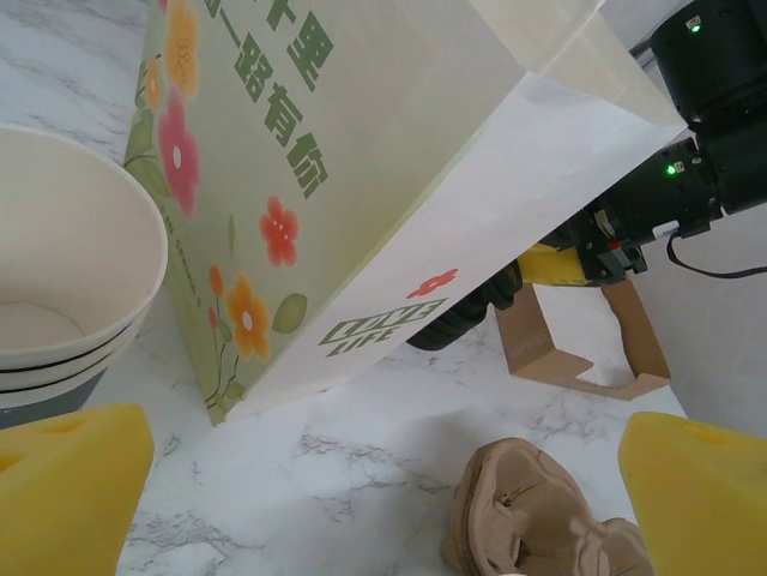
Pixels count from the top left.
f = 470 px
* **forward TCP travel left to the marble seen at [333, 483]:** 136 mm
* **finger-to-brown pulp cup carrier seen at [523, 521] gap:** 315 mm
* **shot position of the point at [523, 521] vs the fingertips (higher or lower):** lower
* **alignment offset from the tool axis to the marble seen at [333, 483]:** left: 35 mm / down: 193 mm
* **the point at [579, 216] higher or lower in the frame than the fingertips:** higher
